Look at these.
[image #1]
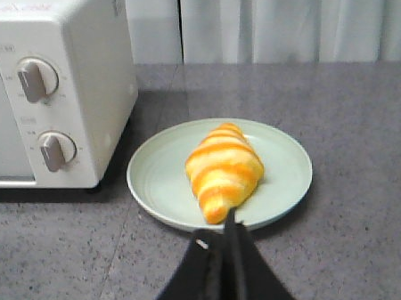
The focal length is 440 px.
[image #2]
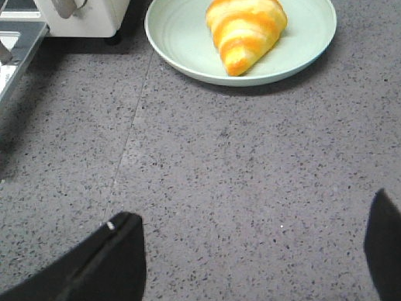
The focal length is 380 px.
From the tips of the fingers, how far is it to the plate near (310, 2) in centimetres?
It's 36.7 centimeters.
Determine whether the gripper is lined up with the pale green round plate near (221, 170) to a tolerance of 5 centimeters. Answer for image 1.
no
